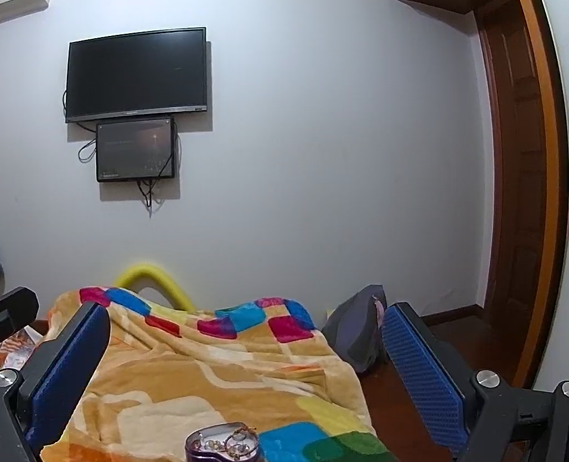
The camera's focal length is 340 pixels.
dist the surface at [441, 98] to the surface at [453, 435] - 213.3 centimetres
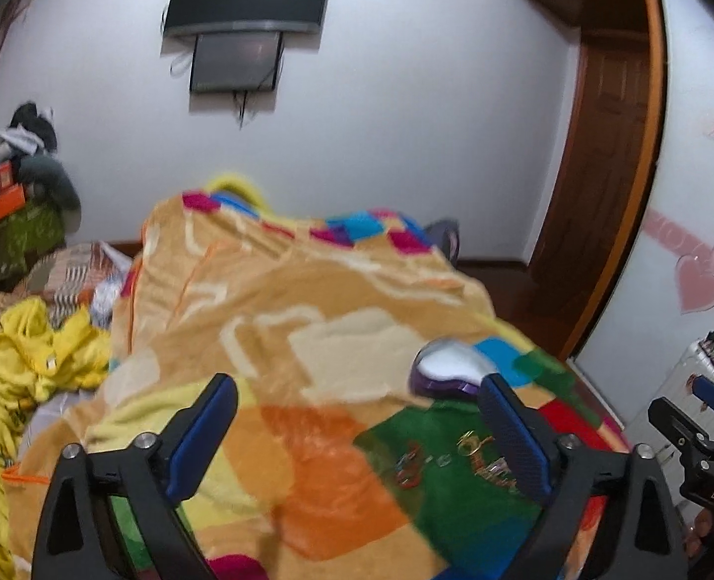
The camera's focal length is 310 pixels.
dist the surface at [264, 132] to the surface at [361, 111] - 48.2 centimetres
